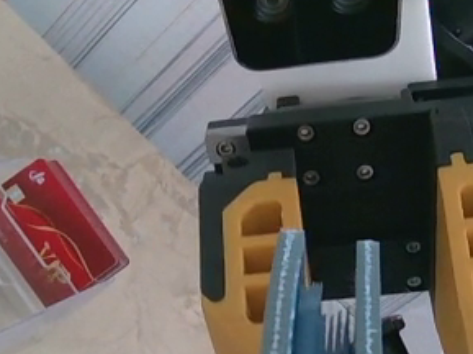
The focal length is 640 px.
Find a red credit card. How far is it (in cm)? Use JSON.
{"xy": [36, 215], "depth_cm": 40.9}
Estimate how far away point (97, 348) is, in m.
0.468
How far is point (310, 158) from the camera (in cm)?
18.6
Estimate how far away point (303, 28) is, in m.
0.155
